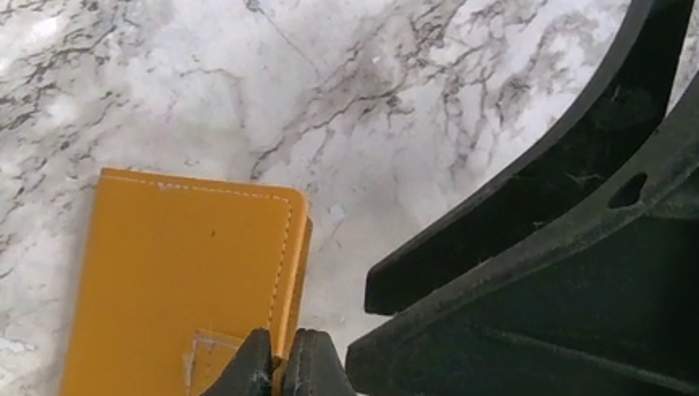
Depth comparison of the surface at (44, 172) and the surface at (652, 377): the farther is the surface at (44, 172).
From the lens, the surface at (257, 215) is about 18.3cm away.
The surface at (37, 104) has a depth from the camera of 21.2cm.
The camera is separated from the surface at (407, 212) by 29.9cm.
The vector from the surface at (257, 215) to the surface at (614, 84) has a length of 10.2cm.
Given the surface at (486, 139) and the surface at (614, 84), the farther one from the lens is the surface at (486, 139).
